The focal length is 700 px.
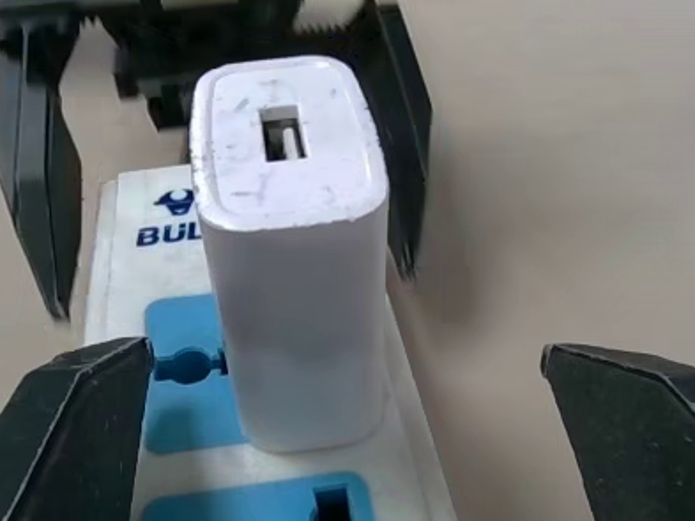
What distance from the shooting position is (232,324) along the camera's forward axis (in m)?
0.096

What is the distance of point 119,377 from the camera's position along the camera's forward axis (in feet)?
0.268

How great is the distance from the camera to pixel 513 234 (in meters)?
0.182

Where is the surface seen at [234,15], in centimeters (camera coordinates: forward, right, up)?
(16.9, -2.7, 5.9)

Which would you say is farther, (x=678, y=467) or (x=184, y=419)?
(x=184, y=419)

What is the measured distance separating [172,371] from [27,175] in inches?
1.92

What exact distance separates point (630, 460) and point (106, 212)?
0.388 feet

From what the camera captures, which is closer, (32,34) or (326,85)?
(326,85)

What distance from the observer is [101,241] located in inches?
5.85

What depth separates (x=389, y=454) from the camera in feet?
0.355

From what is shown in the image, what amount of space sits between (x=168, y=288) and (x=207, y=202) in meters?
0.055

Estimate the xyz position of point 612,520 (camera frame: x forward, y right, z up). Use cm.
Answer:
(8.8, 3.3, -3.2)

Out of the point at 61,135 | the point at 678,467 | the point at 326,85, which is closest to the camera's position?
the point at 678,467

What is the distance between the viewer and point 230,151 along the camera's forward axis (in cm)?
8.9

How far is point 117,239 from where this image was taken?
149 millimetres

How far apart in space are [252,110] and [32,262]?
0.064 m

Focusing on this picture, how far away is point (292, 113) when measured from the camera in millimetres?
100

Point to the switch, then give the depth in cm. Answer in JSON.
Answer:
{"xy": [285, 242], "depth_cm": 8.7}
